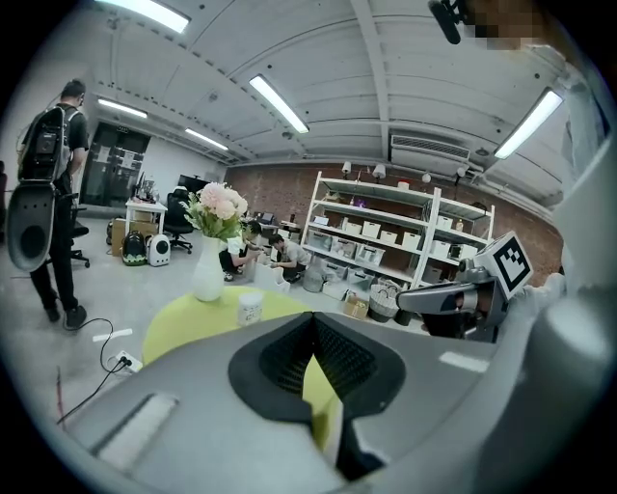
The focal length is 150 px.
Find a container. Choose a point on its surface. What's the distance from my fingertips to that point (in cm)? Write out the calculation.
Where the fingertips would meet: pixel (320, 311), depth ≈ 11.0 cm
Container: pixel (369, 255), depth ≈ 212.5 cm
Ahead = object depth − fingertip depth = 212.5 − 11.0 = 201.5 cm
Right of the fingertips ≈ 89.5 cm
Down from the fingertips ≈ 10.5 cm
Total distance = √(ahead² + right² + down²) = √(201.5² + 89.5² + 10.5²) = 220.7 cm
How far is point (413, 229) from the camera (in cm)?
234.4
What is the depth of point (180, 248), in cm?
221.9
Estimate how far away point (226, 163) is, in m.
4.550
